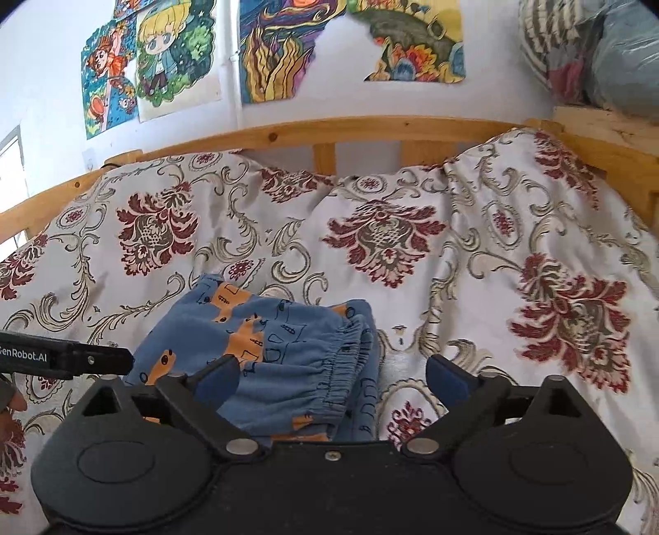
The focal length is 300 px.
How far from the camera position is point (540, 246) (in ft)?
1.04

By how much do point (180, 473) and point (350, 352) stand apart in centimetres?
18.7

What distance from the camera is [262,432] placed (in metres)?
0.18

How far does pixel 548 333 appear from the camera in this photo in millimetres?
245

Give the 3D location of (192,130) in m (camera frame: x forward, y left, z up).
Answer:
(0.674, 0.370, 0.399)

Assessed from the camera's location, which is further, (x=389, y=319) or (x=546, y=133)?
(x=546, y=133)

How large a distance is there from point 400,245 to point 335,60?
0.51 metres

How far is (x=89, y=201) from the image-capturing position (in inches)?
17.26

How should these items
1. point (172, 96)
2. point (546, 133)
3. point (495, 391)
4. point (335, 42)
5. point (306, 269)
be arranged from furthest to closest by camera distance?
point (172, 96)
point (335, 42)
point (546, 133)
point (306, 269)
point (495, 391)

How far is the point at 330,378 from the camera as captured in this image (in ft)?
0.69

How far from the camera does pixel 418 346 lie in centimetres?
27.1

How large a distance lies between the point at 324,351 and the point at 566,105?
0.77 metres

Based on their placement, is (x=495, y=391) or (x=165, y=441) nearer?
(x=165, y=441)

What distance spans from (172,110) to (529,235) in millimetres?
852

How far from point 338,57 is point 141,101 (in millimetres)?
554

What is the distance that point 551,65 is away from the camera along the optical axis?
15.64 inches

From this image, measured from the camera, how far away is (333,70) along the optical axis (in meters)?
0.59

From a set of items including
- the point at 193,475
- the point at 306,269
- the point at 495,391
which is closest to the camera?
the point at 193,475

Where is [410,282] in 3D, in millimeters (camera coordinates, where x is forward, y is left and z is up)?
(365, -92, 0)

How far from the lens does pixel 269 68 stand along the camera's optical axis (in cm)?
59.5

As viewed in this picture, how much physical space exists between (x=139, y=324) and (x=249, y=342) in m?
0.19

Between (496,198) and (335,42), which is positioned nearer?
(496,198)

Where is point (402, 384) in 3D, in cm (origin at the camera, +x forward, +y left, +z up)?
(23.5, -5.6, -8.2)
